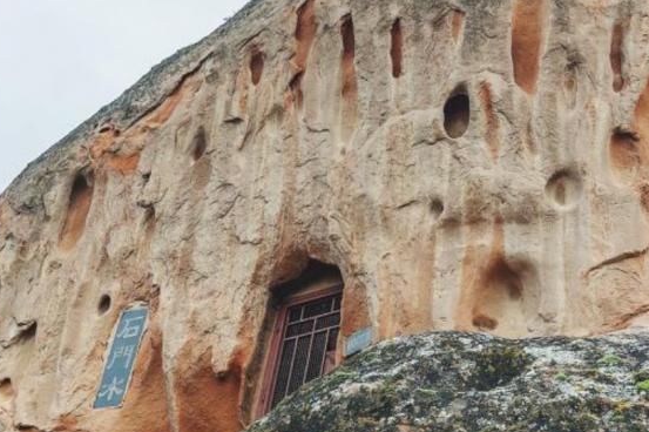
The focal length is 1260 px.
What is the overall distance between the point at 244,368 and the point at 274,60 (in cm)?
357

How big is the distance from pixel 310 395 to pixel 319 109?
602 centimetres

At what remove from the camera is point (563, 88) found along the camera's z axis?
11.7 metres

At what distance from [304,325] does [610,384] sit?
6.05 meters

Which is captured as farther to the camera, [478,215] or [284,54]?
[284,54]

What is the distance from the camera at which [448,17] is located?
1249 centimetres

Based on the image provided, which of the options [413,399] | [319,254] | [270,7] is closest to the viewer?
[413,399]

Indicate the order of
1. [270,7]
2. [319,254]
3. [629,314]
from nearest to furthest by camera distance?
1. [629,314]
2. [319,254]
3. [270,7]

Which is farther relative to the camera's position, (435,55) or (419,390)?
(435,55)

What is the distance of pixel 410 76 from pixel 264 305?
2702 millimetres

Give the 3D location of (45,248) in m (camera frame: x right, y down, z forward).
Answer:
(-3.49, 0.42, 16.10)

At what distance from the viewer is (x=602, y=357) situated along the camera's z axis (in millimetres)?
7236

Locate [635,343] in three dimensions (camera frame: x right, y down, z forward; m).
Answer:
(1.91, 0.78, 7.59)

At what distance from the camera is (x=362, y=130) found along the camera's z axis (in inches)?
490

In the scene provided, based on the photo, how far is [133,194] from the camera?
1504 centimetres

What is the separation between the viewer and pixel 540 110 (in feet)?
38.0

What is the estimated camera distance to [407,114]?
12.1 m

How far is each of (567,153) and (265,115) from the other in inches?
147

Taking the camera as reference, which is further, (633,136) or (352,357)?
(633,136)

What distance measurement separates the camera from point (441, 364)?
7.30m

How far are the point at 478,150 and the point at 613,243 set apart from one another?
153 centimetres

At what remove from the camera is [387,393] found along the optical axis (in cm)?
708

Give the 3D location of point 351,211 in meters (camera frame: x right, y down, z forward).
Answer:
(0.26, -0.04, 11.99)
